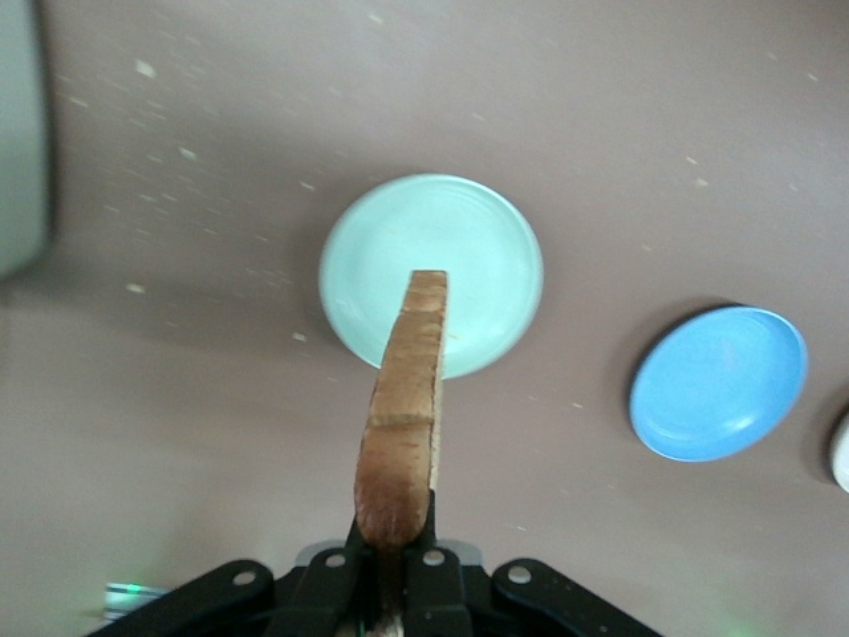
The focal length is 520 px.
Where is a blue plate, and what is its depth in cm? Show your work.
Position in the image: (720, 381)
Opposite edges: (652, 449), (783, 319)
Apparent size = sqrt((783 - 652)^2 + (449 - 319)^2) = 185 px
Physical size: about 19.8 cm
Distance = focal length * physical size / apparent size = 520 * 19.8 / 185 = 55.7 cm
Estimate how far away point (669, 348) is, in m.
0.546
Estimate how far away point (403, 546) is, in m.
0.124
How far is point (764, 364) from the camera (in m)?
0.576
